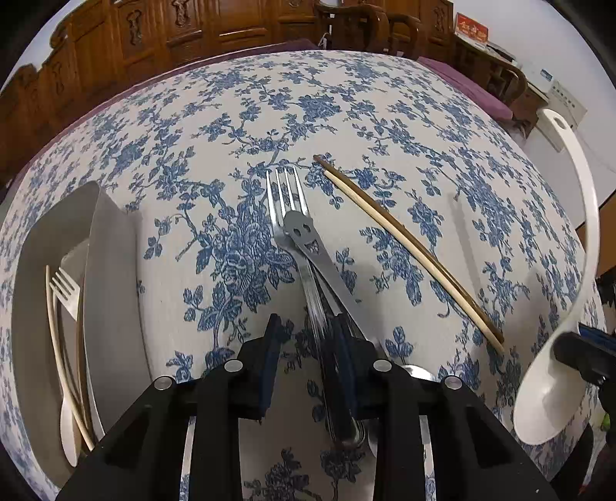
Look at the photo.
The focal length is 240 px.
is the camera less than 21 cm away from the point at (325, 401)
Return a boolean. true
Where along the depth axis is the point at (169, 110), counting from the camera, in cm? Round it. about 24 cm
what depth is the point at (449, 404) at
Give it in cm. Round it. about 5 cm
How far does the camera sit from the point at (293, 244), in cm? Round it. about 15 cm
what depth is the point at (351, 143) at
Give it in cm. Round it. about 20 cm
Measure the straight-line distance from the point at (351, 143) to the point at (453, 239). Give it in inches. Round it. about 5 in
